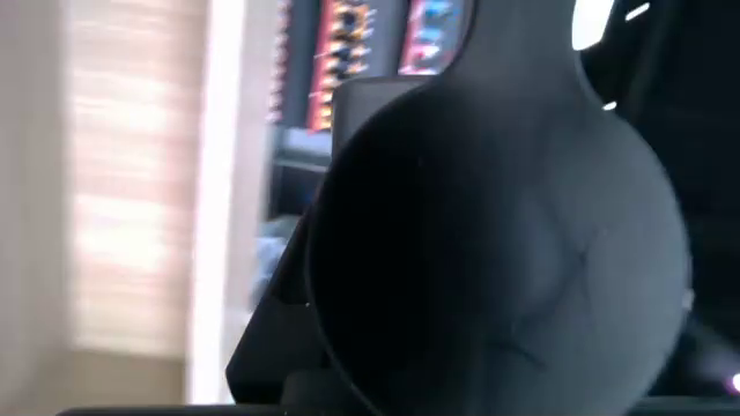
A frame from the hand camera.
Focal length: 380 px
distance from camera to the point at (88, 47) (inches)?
17.5 inches.

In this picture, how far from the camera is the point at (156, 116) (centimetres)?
46.7 centimetres.

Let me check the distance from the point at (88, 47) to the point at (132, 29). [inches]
2.3 inches.

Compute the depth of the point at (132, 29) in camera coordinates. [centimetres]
43.8 centimetres.

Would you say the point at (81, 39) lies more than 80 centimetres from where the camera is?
No.

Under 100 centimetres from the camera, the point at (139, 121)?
Yes.

